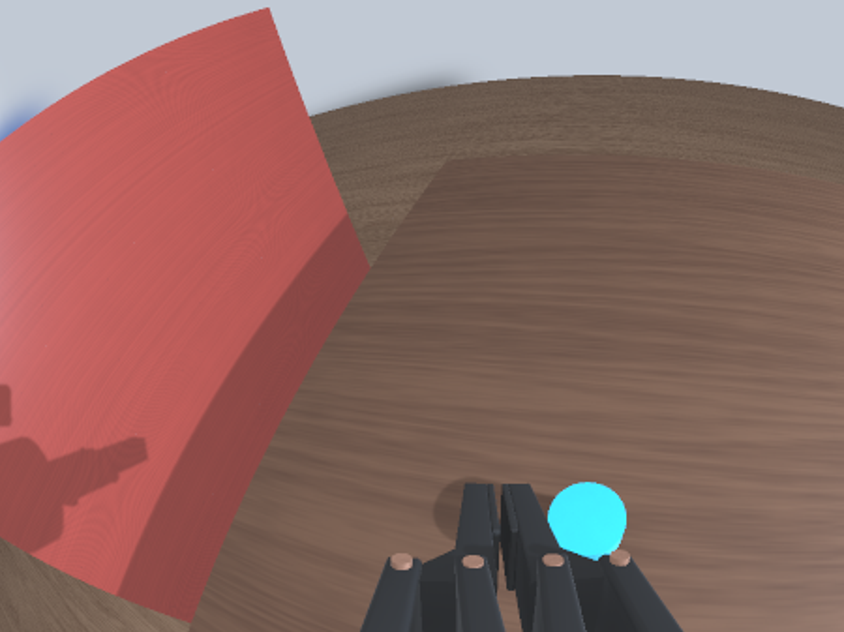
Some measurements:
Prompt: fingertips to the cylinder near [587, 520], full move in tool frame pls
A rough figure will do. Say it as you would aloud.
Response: right: six centimetres, then down: five centimetres, then forward: eight centimetres

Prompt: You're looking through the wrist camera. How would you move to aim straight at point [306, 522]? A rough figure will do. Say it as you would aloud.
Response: left: thirteen centimetres, then down: eight centimetres

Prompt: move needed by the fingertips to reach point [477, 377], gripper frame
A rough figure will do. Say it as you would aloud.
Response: left: zero centimetres, then up: one centimetre, then forward: twenty-one centimetres

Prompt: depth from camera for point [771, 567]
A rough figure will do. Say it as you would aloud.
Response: twenty-one centimetres

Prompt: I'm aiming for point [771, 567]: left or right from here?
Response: right

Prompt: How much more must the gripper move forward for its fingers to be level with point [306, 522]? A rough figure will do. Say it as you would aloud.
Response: fourteen centimetres

